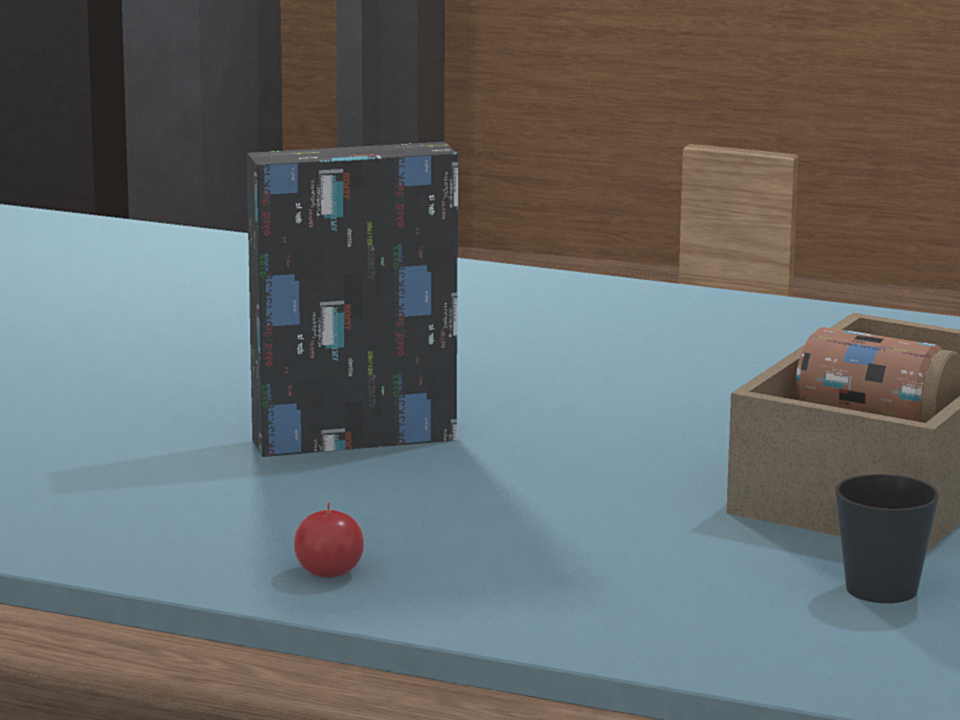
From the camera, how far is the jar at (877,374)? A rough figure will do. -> Roughly 2.6 m from the viewpoint.
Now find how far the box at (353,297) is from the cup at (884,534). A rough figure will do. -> Looks like 0.6 m.
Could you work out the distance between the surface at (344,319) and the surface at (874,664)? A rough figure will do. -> Straight line: 0.7 m.
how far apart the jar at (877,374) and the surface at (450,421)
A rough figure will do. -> Roughly 0.4 m.
